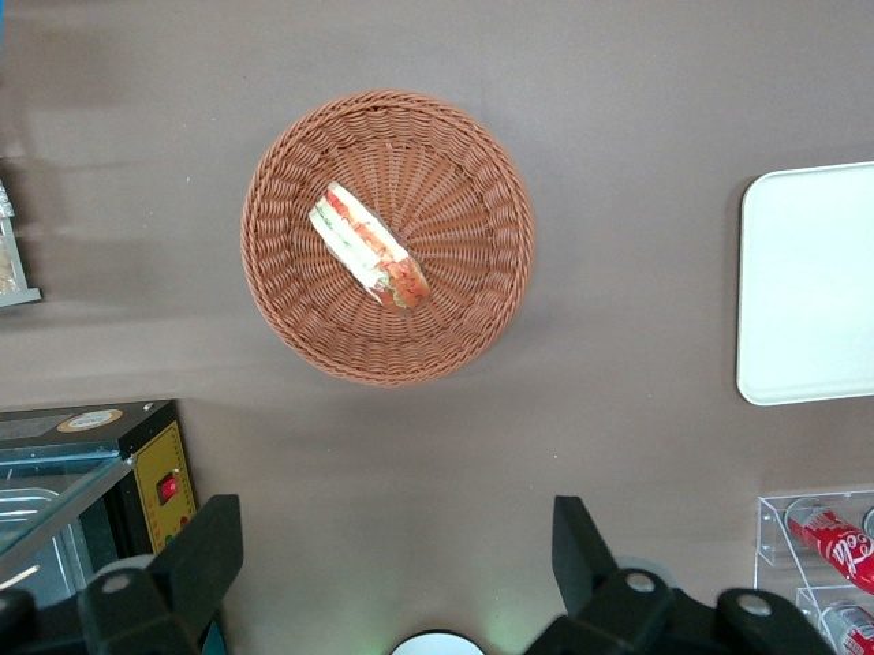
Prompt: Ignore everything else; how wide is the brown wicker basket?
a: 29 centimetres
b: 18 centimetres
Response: a

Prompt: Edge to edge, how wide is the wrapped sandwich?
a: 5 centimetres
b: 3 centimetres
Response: a

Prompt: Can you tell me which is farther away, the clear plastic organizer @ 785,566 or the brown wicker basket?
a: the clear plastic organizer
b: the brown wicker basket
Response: a

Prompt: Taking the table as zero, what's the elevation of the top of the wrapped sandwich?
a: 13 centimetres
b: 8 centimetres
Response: a

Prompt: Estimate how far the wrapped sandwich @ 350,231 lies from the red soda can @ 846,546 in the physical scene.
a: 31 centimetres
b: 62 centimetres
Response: b

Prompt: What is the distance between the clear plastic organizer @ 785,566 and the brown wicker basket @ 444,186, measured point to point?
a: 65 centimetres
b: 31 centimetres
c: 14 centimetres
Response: a

